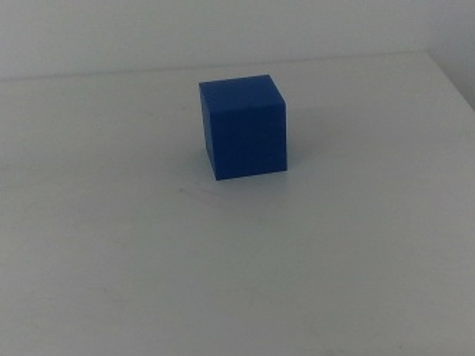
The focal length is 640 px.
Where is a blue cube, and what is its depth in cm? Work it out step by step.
Location: (244, 126)
Edge pixels: (239, 77), (251, 175)
Span in pixels = √((251 − 239)² + (175 − 77)²) = 99 px
Actual span ≈ 7.0 cm
Depth = focal length × actual span ÷ span in pixels = 640 × 7.0 ÷ 99 = 45.3 cm
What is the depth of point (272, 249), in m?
0.38
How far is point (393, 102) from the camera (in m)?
0.54
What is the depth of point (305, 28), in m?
0.61
